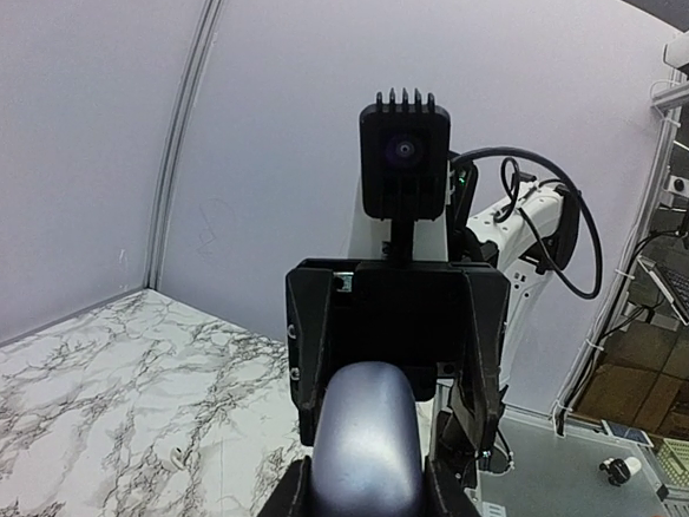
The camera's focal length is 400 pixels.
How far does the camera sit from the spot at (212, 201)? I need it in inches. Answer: Roughly 34.4 inches.
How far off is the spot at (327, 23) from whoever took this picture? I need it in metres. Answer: Roughly 0.742 metres.
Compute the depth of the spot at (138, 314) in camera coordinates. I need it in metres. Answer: Roughly 0.756 metres.
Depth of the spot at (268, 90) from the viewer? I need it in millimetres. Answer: Roughly 799 millimetres.
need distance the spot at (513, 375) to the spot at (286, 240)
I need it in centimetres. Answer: Roughly 56.6 centimetres.
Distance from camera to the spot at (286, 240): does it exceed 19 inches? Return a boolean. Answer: True
